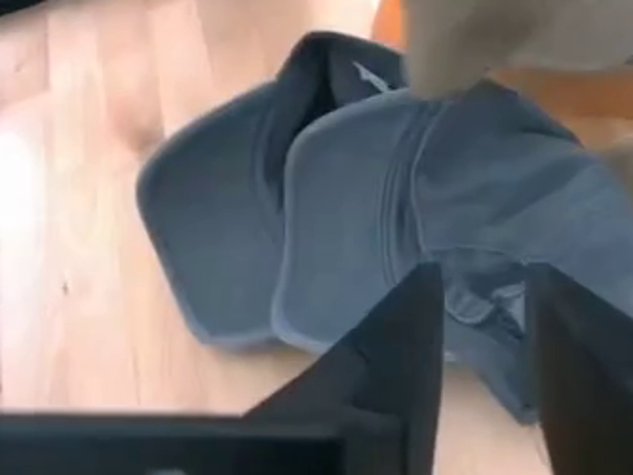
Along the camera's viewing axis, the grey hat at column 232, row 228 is 43 cm out.
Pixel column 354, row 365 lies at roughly 7 cm from the camera.
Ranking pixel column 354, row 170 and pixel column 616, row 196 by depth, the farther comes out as pixel column 354, row 170.
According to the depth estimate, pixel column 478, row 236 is 33 cm from the camera.
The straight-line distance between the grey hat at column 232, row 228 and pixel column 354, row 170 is 9 cm.
